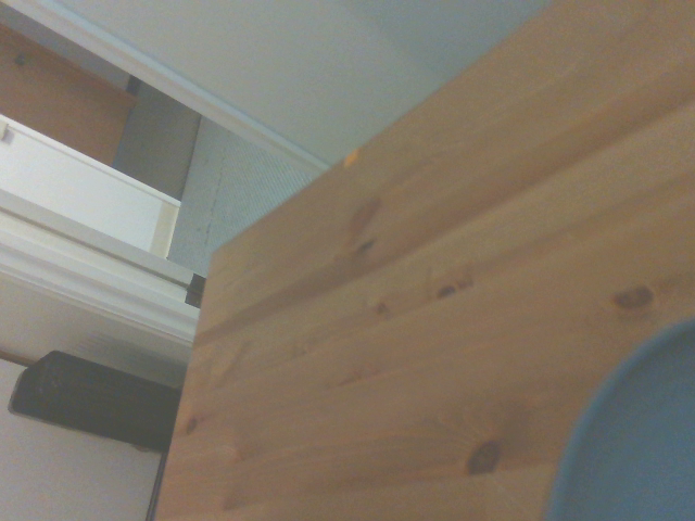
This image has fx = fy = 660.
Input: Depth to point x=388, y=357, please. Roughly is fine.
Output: 56 centimeters.
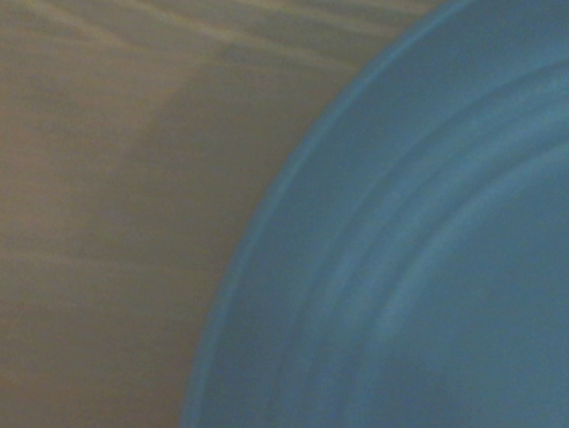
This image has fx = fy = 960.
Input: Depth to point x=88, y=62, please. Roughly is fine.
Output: 17 centimeters.
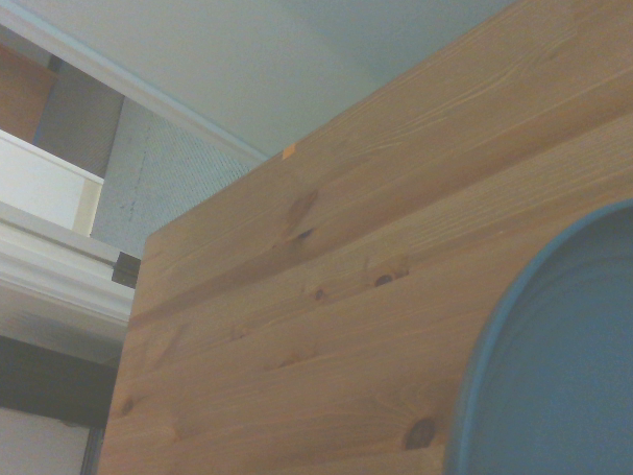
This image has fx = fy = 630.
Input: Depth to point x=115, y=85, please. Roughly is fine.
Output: 107 centimeters.
